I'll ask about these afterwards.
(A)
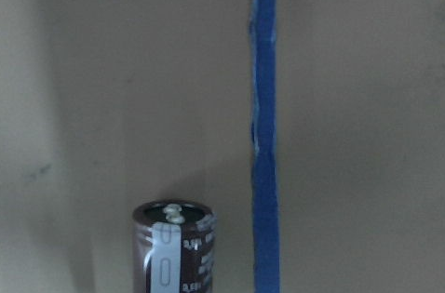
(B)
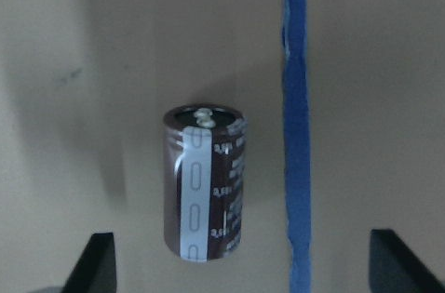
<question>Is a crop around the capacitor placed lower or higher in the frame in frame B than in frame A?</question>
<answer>higher</answer>
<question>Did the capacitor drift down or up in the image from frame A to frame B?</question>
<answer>up</answer>
